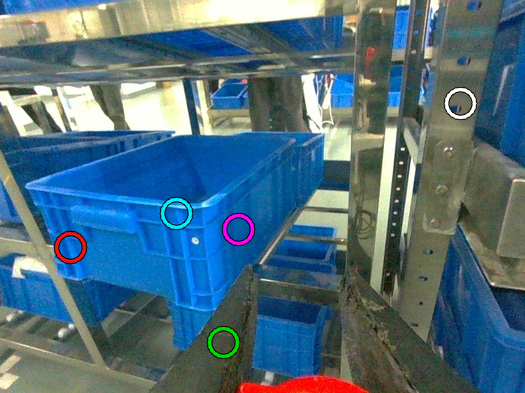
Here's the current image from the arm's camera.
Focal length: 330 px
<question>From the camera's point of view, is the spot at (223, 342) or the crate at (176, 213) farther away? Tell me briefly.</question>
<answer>the crate at (176, 213)</answer>
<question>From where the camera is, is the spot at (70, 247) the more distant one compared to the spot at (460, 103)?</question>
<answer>yes</answer>
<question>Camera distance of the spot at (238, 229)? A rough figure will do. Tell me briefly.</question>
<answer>Looks like 503 mm.</answer>
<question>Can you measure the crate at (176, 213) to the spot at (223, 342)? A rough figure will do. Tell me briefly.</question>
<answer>365 mm</answer>
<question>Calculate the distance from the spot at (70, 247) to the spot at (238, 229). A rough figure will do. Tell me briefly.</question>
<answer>It's about 275 mm.</answer>
